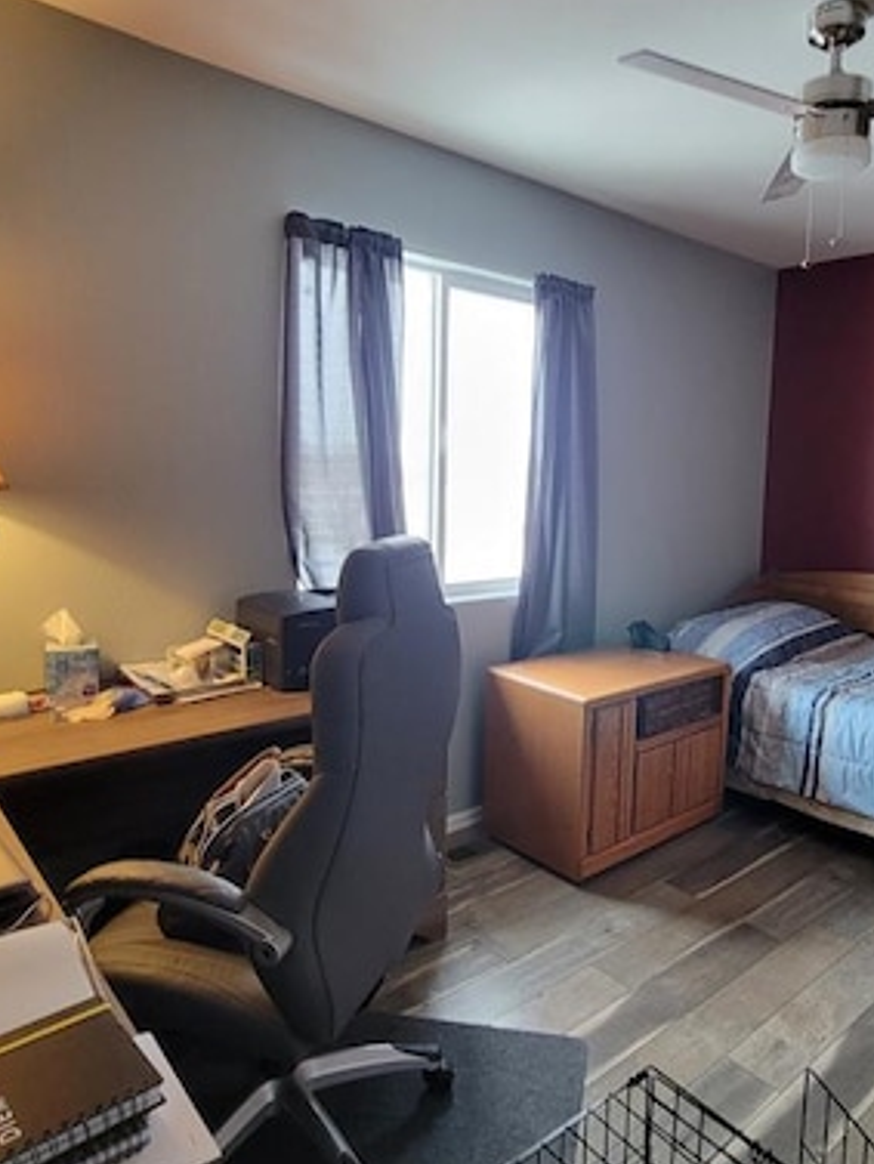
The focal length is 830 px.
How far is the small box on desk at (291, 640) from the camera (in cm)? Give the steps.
Opposite edges: (234, 619), (336, 619)
True size ≈ 27.3 cm
Apparent size = 336 - 234 = 102 px
Depth = focal length · true size / apparent size = 830 · 27.3 / 102 = 222.1 cm
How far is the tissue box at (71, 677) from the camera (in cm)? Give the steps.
Opposite edges: (66, 646), (66, 710)
True size ≈ 15.6 cm
Apparent size = 710 - 646 = 64 px
Depth = focal length · true size / apparent size = 830 · 15.6 / 64 = 202.3 cm
